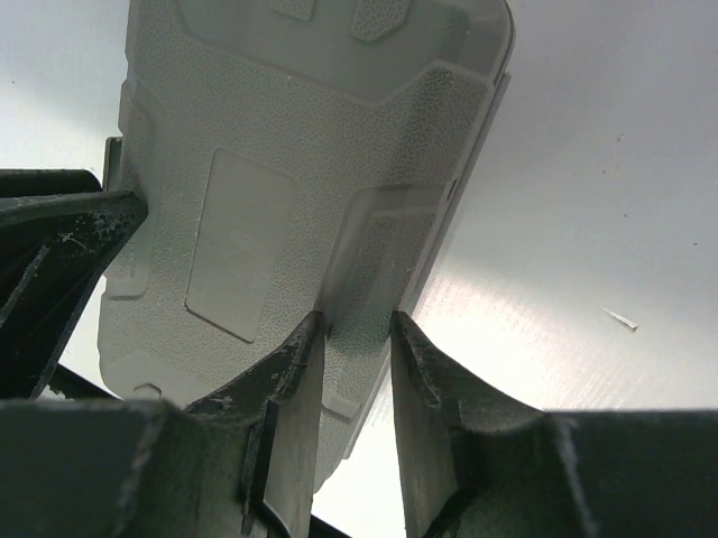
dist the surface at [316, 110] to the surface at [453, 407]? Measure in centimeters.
9.4 centimeters

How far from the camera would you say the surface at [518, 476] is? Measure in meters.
0.040 meters

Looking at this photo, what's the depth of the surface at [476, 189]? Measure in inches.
6.6 inches

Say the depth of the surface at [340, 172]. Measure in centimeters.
13.1 centimeters

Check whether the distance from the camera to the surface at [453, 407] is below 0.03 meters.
no

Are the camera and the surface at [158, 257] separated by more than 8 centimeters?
yes

